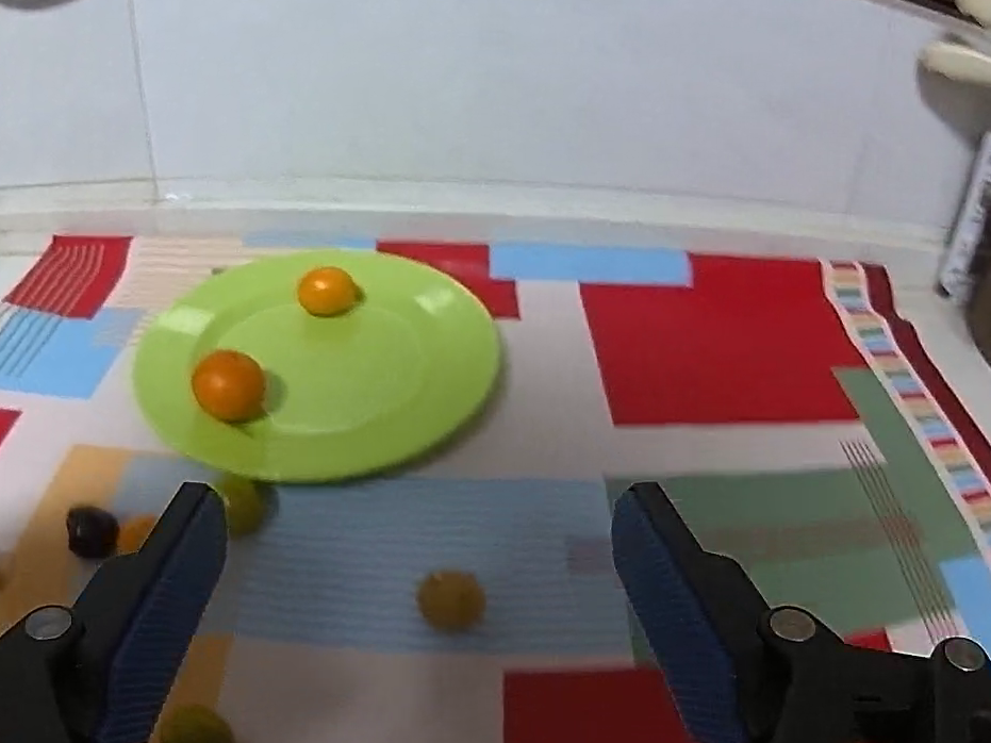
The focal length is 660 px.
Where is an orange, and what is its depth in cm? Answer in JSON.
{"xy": [229, 384], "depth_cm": 32.8}
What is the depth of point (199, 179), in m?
0.496
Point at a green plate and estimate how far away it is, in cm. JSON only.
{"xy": [365, 389], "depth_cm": 37.1}
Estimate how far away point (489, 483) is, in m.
0.317
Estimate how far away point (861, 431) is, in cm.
33.6
